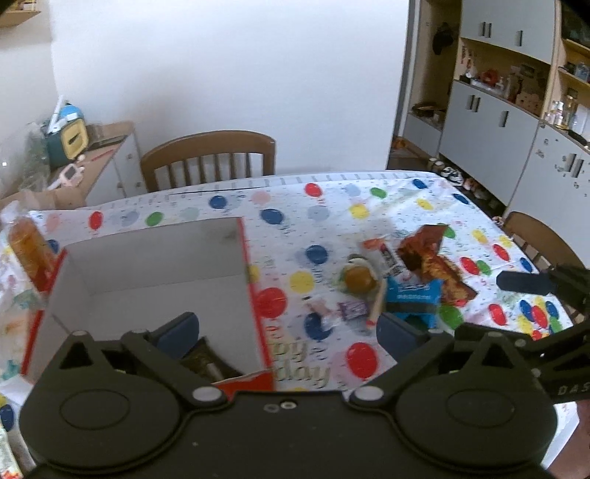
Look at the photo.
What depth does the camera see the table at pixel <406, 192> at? Maybe 24.0 in.
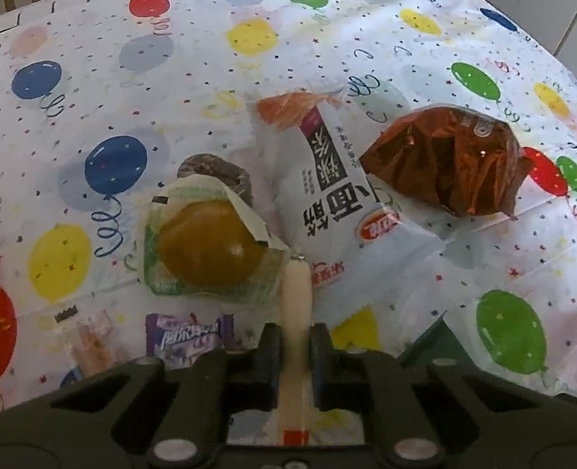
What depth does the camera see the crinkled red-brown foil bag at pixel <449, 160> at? Maybe 7.7 in.
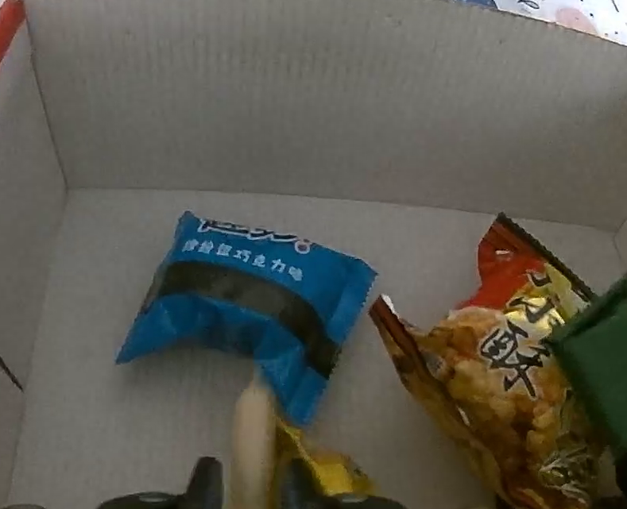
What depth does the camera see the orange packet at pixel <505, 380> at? Maybe 6.3 in.
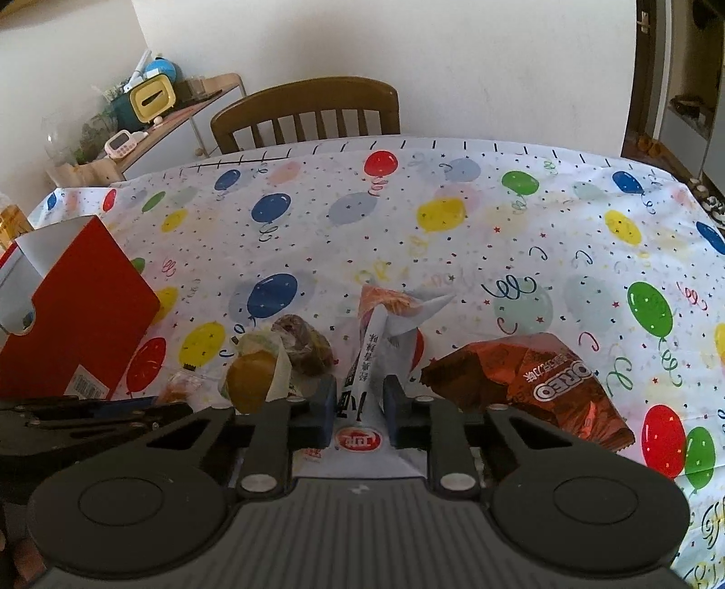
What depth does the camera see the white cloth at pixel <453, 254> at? Maybe 9.8 in.
